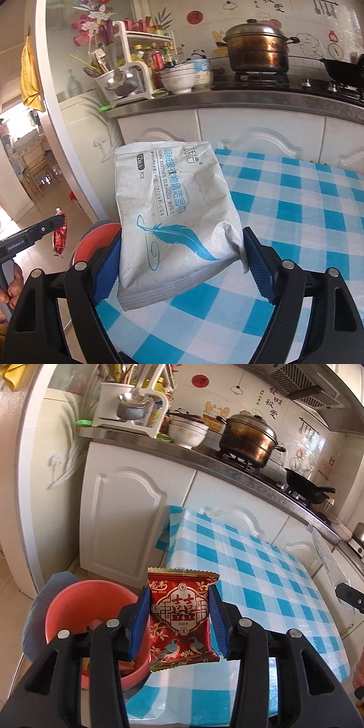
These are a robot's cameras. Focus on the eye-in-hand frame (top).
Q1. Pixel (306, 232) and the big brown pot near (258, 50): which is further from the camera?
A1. big brown pot near (258, 50)

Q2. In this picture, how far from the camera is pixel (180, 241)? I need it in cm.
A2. 9.4

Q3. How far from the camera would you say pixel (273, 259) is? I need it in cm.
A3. 7.4

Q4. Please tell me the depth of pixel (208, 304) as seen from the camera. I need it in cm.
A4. 19.9

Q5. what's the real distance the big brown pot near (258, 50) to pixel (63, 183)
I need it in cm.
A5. 263.8

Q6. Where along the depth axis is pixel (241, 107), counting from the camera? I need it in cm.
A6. 46.1

